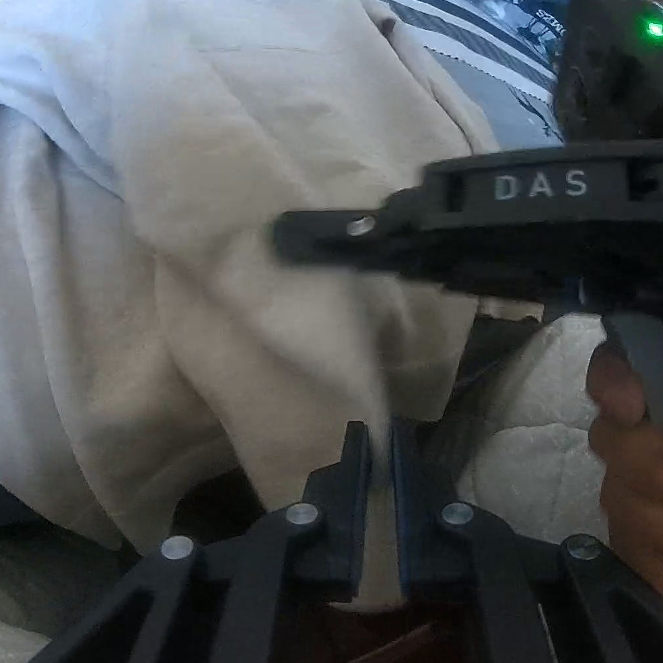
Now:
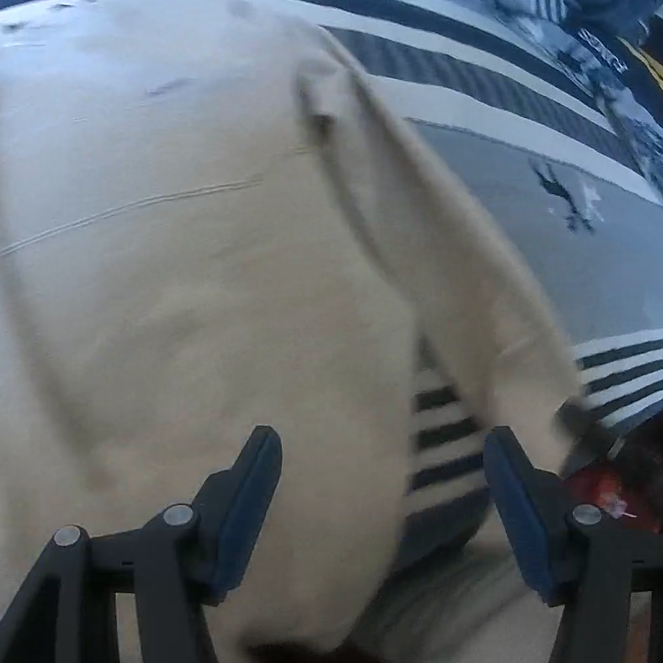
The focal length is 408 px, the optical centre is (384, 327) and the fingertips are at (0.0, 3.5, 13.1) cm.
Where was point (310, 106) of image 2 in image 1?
[374, 16]
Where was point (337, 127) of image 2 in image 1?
[391, 32]
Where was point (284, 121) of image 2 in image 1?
[360, 19]
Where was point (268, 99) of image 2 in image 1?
[341, 9]
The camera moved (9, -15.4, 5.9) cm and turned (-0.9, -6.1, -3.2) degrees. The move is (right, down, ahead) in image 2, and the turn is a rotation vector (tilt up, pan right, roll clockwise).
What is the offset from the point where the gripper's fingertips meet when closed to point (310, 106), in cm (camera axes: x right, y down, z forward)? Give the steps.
In image 1: (374, 16)
Lens distortion: too large to triangulate
Depth ≈ 26.6 cm
Right of the camera ≈ -5.5 cm
Down from the camera ≈ -16.3 cm
From the fingertips = (right, down, depth) - fingertips = (-5.5, -16.3, 26.6) - (0.0, 3.5, 13.1) = (-5.5, -19.8, 13.5) cm
Between the fingers? no
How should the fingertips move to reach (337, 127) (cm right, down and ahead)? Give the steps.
In image 1: (391, 32)
Lens distortion: too large to triangulate
Depth ≈ 26.8 cm
Right of the camera ≈ -3.4 cm
Down from the camera ≈ -14.5 cm
From the fingertips = (right, down, depth) - fingertips = (-3.4, -14.5, 26.8) - (0.0, 3.5, 13.1) = (-3.4, -18.0, 13.7) cm
Between the fingers? no
